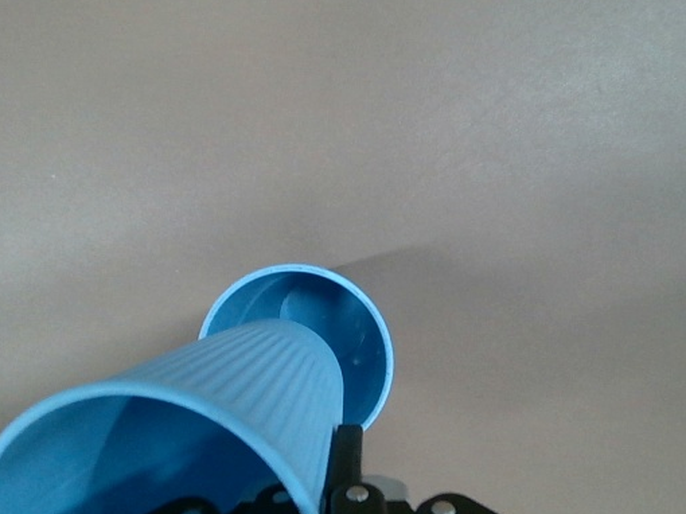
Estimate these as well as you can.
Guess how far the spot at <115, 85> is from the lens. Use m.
Maybe 0.323 m.
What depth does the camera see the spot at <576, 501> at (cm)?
Somewhere near 31.9 cm.
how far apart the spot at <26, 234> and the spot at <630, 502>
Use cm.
The distance is about 41.7 cm.
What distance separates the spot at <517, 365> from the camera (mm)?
The depth is 315 mm.
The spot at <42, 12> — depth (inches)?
Looks like 12.7 in.
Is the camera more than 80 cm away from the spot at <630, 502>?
no
